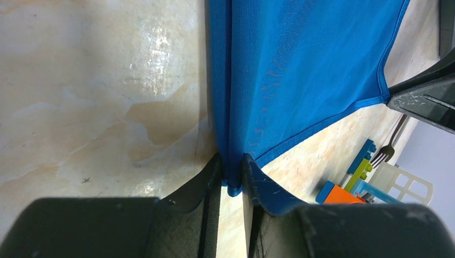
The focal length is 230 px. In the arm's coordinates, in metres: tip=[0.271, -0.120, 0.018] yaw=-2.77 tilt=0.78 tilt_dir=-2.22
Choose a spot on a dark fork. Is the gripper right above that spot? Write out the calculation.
Dark fork: pixel (386, 152)
Going straight down, the gripper lands at: (231, 159)
Error right in the image ≈ 0.407 m
Error up in the image ≈ -0.174 m (as if seen from straight overhead; perspective puts the point's pixel above the landing spot)
Image right, in the arm's axes = (cos(yaw), sin(yaw)) = (cos(-2.77), sin(-2.77)) = (-0.932, -0.363)
Image up, in the arm's axes = (-sin(yaw), cos(yaw)) = (0.363, -0.932)
Move = error right × image right + error up × image up = 0.407 × (-0.932, -0.363) + (-0.174) × (0.363, -0.932) = (-0.442, 0.014) m
New position = tip + move = (0.271, -0.120) + (-0.442, 0.014) = (-0.171, -0.106) m
Distance to move = √((-0.442)² + 0.014²) = 0.442 m
Lined up (within 0.02 m)? 0.442 ≥ 0.02, so no
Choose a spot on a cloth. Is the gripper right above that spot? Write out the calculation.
Cloth: pixel (299, 50)
Going straight down, the gripper lands at: (231, 159)
Error right in the image ≈ 0.061 m
Error up in the image ≈ 0.060 m
Image right, in the arm's axes = (cos(yaw), sin(yaw)) = (cos(-2.77), sin(-2.77)) = (-0.932, -0.363)
Image up, in the arm's axes = (-sin(yaw), cos(yaw)) = (0.363, -0.932)
Move = error right × image right + error up × image up = 0.061 × (-0.932, -0.363) + 0.060 × (0.363, -0.932) = (-0.035, -0.078) m
New position = tip + move = (0.271, -0.120) + (-0.035, -0.078) = (0.236, -0.198) m
Distance to move = √((-0.035)² + (-0.078)²) = 0.085 m
Lined up (within 0.02 m)? 0.085 ≥ 0.02, so no
